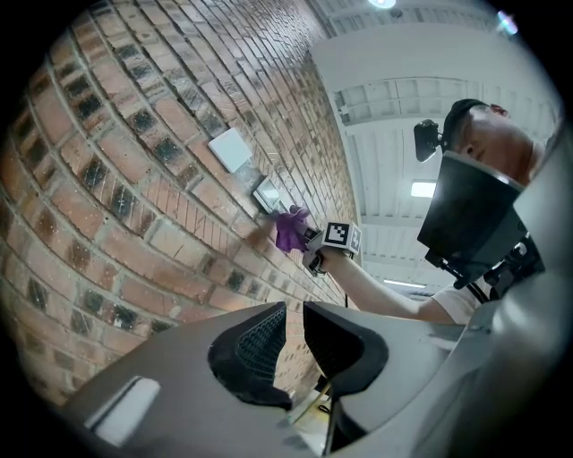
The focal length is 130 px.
please estimate depth for the surface at 268,319
Reply in plain English.
Around 8cm.
Do you think the surface at 376,150 or the surface at 162,260 is closer to the camera? Reply in plain English.
The surface at 162,260 is in front.
farther from camera: the surface at 365,250 than the surface at 295,197?
Yes.
the surface at 329,349 or the surface at 402,233 nearer to camera
Reply in plain English.
Closer: the surface at 329,349
